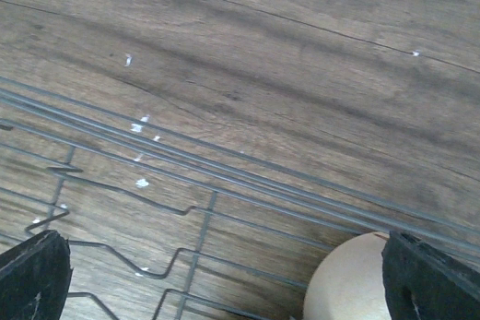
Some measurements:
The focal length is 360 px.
Q: Distance of the bowl at pixel column 347, row 299 from the lens?
A: Approx. 209 mm.
Q: the move, not forward, that aims the claw at the bowl at pixel column 347, row 299?
A: 71 mm to the right; 110 mm down.
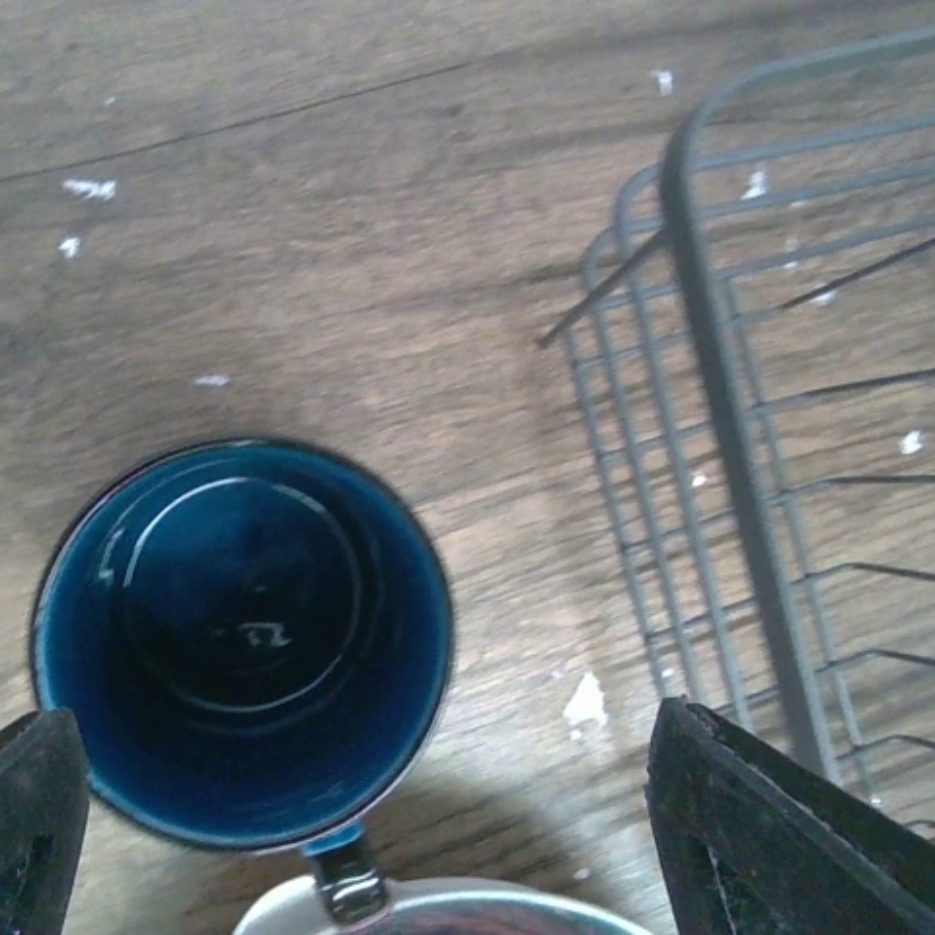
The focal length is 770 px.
Q: Distance of the dark blue mug at pixel column 242, row 643 from the lens?
A: Approx. 239 mm.
